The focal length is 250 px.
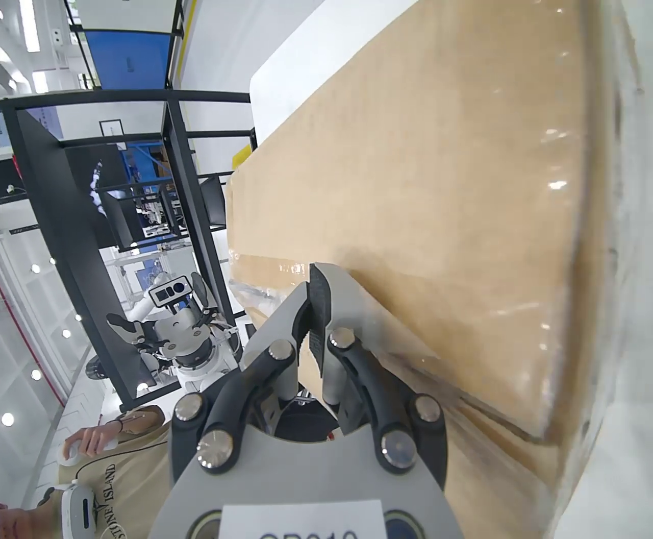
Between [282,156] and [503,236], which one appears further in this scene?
[282,156]

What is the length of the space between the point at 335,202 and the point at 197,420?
0.350 ft

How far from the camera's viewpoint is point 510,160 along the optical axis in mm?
65

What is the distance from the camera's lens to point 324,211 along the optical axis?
0.452 feet

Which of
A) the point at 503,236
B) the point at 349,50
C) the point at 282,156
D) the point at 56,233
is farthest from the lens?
the point at 56,233

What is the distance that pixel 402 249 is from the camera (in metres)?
0.10

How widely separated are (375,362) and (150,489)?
887 millimetres

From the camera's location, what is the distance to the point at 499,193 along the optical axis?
0.226ft

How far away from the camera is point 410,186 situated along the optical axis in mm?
93

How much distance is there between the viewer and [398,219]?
0.328 ft

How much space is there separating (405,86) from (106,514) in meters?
1.01

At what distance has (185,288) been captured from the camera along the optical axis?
0.42 metres

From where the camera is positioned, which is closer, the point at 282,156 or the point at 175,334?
the point at 282,156

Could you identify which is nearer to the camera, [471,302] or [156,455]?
[471,302]

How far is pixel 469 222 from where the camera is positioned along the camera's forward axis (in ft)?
0.25

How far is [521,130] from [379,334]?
0.08m

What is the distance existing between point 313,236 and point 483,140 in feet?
0.32

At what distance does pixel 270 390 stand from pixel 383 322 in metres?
0.05

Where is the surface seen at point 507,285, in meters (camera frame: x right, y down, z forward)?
(0.055, 0.006, 0.071)

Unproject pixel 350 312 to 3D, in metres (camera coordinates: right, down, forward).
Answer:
(0.011, 0.018, 0.094)

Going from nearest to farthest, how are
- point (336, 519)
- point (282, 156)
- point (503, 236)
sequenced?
point (336, 519) → point (503, 236) → point (282, 156)

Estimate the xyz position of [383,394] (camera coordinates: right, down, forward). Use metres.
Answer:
(0.017, 0.035, 0.067)

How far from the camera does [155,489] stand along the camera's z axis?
0.60 meters
